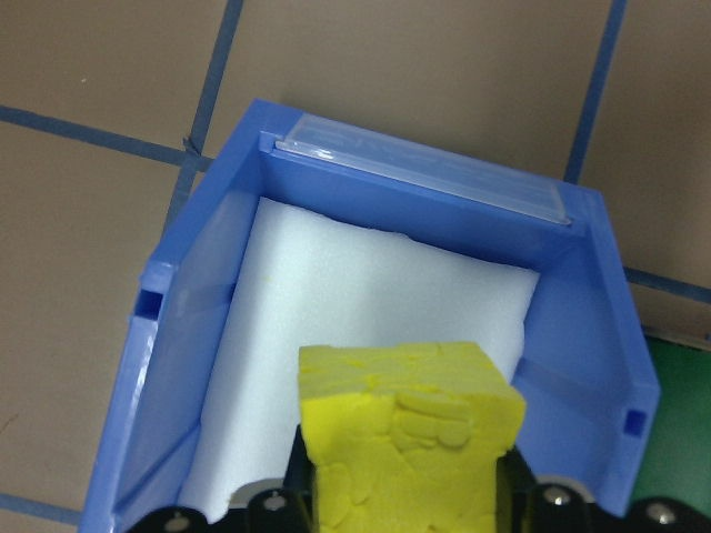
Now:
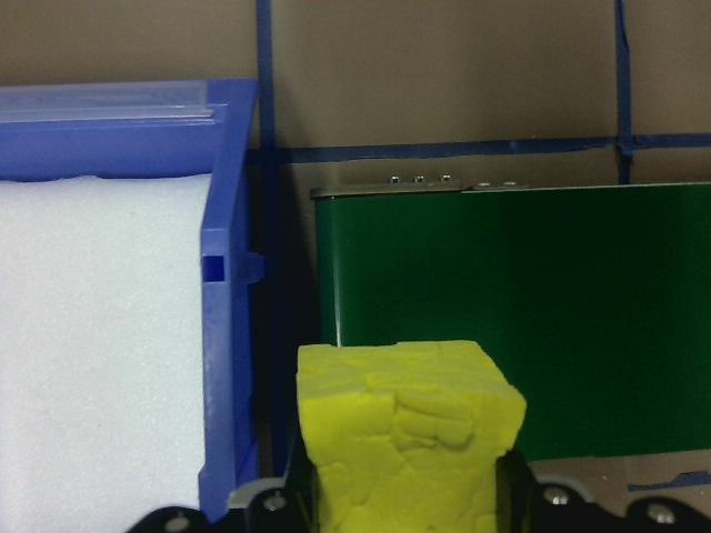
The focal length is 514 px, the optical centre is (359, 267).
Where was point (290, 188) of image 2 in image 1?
hidden
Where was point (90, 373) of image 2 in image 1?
hidden
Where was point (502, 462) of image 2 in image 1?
on the gripper
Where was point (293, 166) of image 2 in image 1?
hidden
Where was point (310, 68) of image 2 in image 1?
[618, 181]
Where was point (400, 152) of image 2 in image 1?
[678, 288]
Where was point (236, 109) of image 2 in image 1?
[599, 227]
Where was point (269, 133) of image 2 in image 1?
hidden
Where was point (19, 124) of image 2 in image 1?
[388, 178]
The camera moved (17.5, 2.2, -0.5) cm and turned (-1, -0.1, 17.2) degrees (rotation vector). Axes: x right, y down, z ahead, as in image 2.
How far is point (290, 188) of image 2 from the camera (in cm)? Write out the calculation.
Same point in image 1: hidden, so can't triangulate
Depth by eye ≈ 33.7 cm
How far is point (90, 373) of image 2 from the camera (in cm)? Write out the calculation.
Same point in image 1: hidden, so can't triangulate
Depth by eye ≈ 30.1 cm
